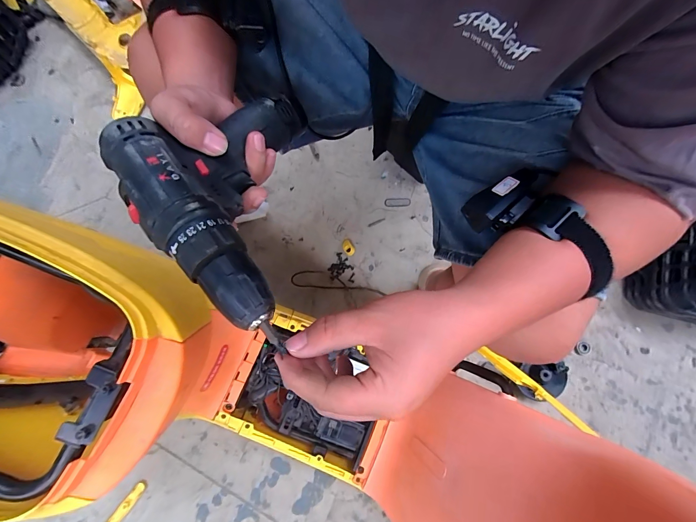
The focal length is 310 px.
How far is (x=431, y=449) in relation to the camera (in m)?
0.543

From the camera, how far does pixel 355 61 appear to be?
428 mm

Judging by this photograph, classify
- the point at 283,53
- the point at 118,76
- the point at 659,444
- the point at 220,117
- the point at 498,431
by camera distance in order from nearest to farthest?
the point at 220,117 < the point at 283,53 < the point at 498,431 < the point at 659,444 < the point at 118,76

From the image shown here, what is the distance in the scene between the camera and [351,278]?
32.97 inches

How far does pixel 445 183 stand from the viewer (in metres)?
0.430

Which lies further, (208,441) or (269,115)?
(208,441)

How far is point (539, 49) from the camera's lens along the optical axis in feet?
0.734

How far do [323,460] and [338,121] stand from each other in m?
0.645

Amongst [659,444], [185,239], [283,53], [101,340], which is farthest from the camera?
[659,444]

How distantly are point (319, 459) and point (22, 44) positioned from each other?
1.460 m

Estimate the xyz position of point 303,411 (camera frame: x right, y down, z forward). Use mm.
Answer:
(-93, 314, 649)

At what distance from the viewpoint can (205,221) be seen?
21.0cm

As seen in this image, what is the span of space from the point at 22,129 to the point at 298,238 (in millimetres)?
920

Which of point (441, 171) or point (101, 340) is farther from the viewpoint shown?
point (101, 340)

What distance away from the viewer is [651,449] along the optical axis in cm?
74.6

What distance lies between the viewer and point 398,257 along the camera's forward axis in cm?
84.4

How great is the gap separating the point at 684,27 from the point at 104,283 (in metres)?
0.465

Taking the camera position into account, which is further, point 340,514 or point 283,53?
point 340,514

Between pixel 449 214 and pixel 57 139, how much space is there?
1.163m

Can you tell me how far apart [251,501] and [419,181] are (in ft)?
3.007

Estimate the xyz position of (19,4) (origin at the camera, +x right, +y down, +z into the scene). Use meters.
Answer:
(-0.992, -0.774, 0.944)

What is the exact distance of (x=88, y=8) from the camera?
946 mm

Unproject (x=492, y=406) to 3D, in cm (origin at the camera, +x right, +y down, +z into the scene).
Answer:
(23.1, 23.2, 49.8)
